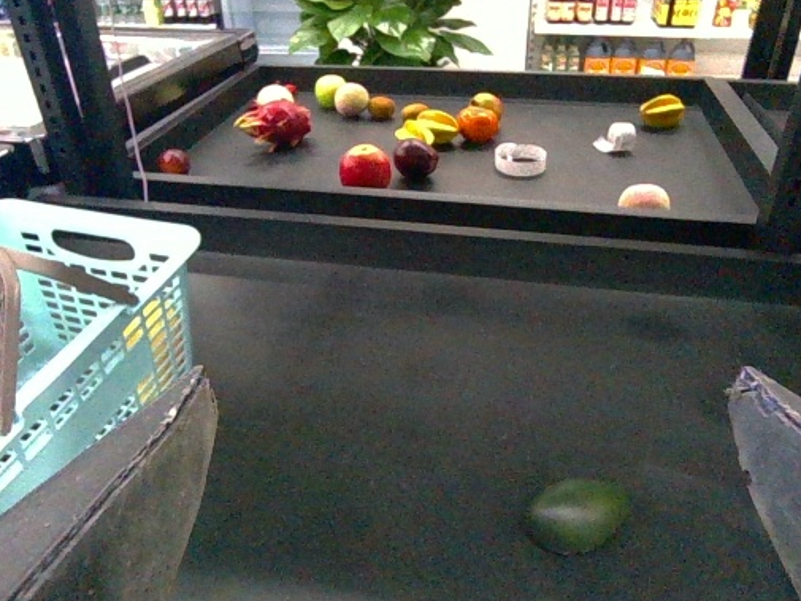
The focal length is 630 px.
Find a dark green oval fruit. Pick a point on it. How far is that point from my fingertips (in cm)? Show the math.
Where the fingertips would meet: at (456, 383), depth ≈ 10.0 cm
Dark green oval fruit: at (576, 514), depth ≈ 52.8 cm
Ahead = object depth - fingertip depth = 52.8 - 10.0 = 42.8 cm
Right of the fingertips ≈ 13.5 cm
Down from the fingertips ≈ 20.8 cm
Straight-line distance = sqrt(ahead^2 + right^2 + down^2) = sqrt(42.8^2 + 13.5^2 + 20.8^2) = 49.5 cm
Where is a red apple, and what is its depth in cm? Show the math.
Position in the image: (365, 168)
Opposite edges: (340, 166), (390, 166)
Size in pixels = 390 - 340 = 50 px
Real size ≈ 9.1 cm
Distance from the camera = focal length * real size / size in pixels = 630 * 9.1 / 50 = 114.7 cm
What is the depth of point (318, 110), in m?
1.52
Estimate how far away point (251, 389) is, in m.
0.72
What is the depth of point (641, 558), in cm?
53.7
